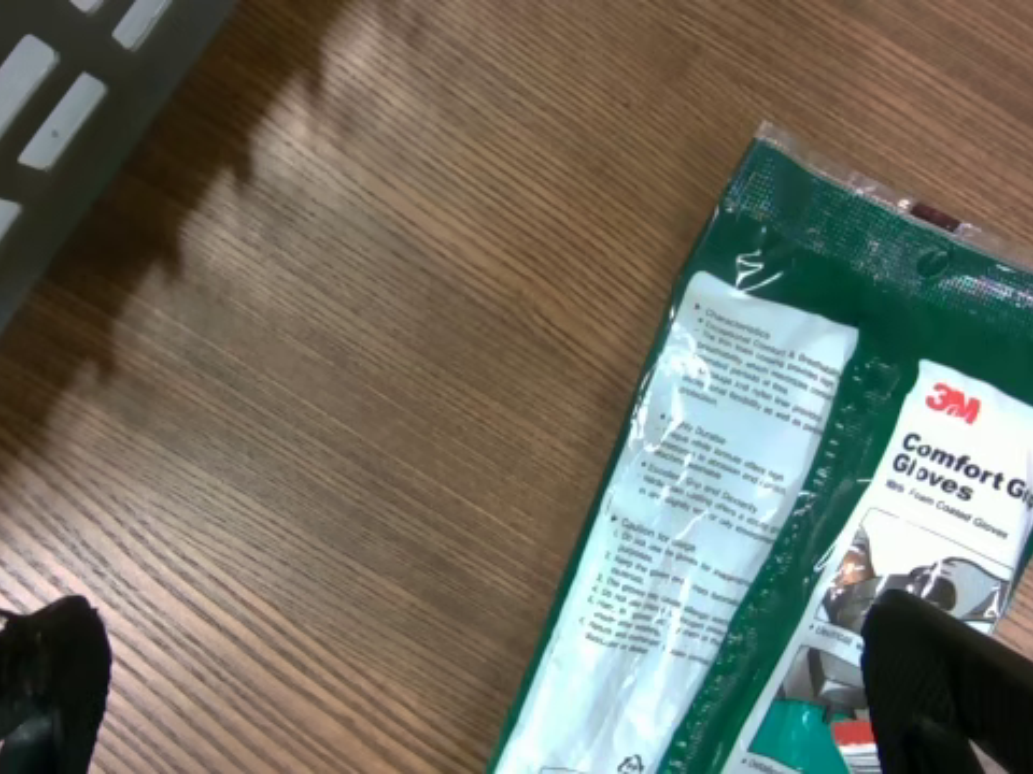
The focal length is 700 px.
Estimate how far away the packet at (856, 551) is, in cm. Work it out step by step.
True size ~ 12.7 cm
Opposite edges: (619, 443), (996, 616)
Size in the image = sqrt((996 - 619)**2 + (616 - 443)**2) = 415 px
Distance from the camera = focal length * true size / size in the image = 700 * 12.7 / 415 = 21.4 cm
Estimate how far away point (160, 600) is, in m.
0.224
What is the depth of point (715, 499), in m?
0.207
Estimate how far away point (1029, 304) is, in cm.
21.2
